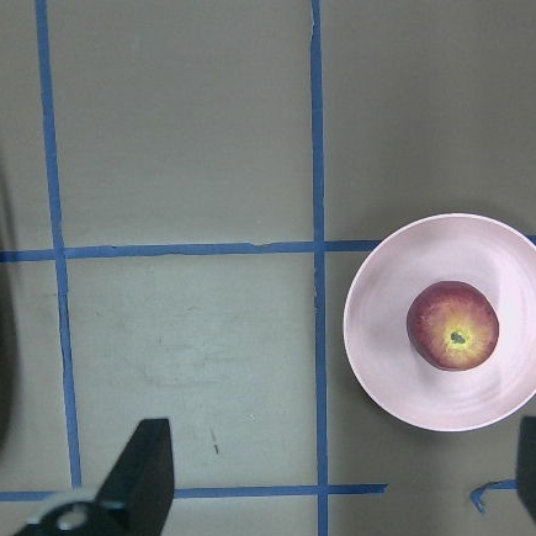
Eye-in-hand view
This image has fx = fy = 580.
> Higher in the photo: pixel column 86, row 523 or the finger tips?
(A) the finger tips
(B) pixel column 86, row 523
A
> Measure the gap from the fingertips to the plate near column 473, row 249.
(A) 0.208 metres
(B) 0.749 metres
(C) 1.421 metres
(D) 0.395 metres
D
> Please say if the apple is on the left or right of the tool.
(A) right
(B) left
A
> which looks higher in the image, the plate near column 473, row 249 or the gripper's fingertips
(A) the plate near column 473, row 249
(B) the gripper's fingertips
A
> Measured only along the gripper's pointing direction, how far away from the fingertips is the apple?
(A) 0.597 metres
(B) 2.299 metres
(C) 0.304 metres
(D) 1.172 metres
C
